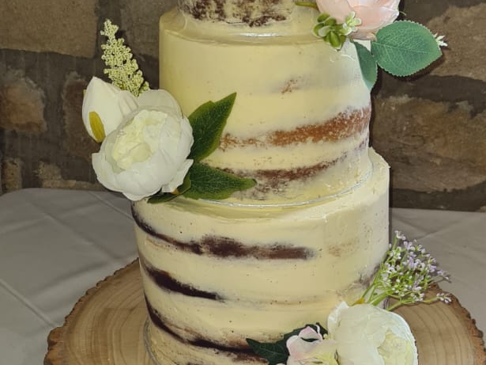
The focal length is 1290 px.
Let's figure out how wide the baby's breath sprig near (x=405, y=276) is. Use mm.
about 70 mm
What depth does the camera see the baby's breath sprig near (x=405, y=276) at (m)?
about 1.245 m
